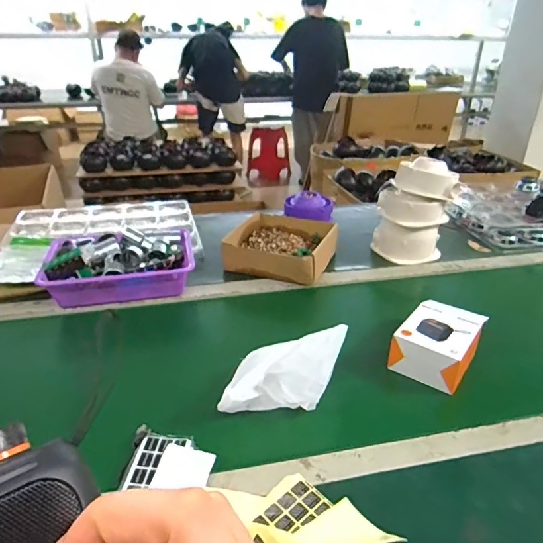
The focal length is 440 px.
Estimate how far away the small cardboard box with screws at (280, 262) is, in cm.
98.2
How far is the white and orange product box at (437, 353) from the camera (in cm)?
68.1
